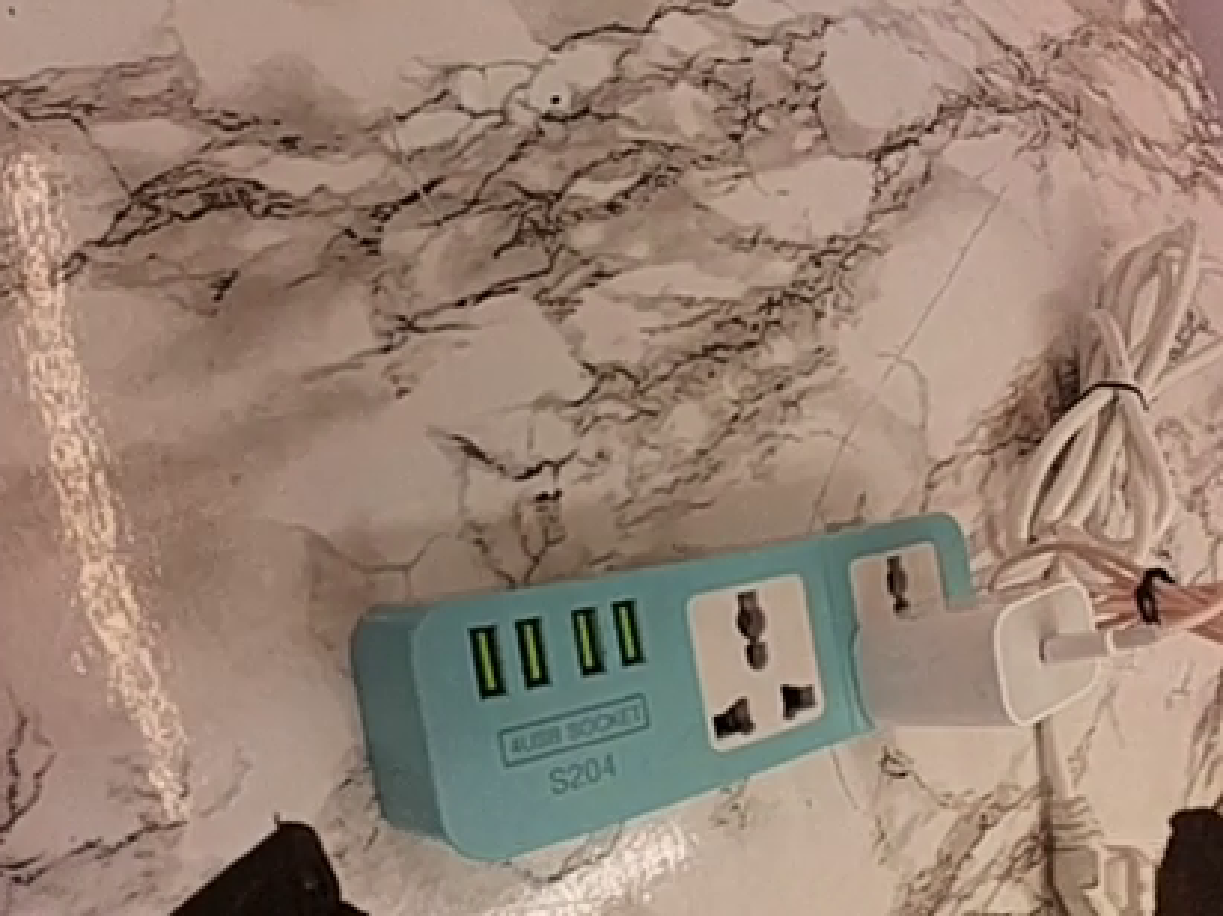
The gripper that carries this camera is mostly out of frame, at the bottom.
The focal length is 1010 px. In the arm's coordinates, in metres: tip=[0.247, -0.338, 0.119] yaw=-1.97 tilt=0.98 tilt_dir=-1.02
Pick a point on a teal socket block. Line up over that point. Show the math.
Teal socket block: at (551, 715)
Going straight down, the gripper lands at: (402, 790)
Offset right in the picture ≈ 0.026 m
Offset up in the picture ≈ 0.014 m
Picture right, in the arm's axes = (cos(yaw), sin(yaw)) = (cos(-1.97), sin(-1.97)) = (-0.389, -0.921)
Picture up, in the arm's axes = (-sin(yaw), cos(yaw)) = (0.921, -0.389)
Move = offset right * picture right + offset up * picture up = 0.026 * (-0.389, -0.921) + 0.014 * (0.921, -0.389) = (0.003, -0.029) m
Goal = tip + move = (0.247, -0.338) + (0.003, -0.029) = (0.250, -0.367) m
Length of the move = sqrt(0.003^2 + (-0.029)^2) = 0.029 m
Lined up already (within 0.02 m)? 0.029 >= 0.02, so no
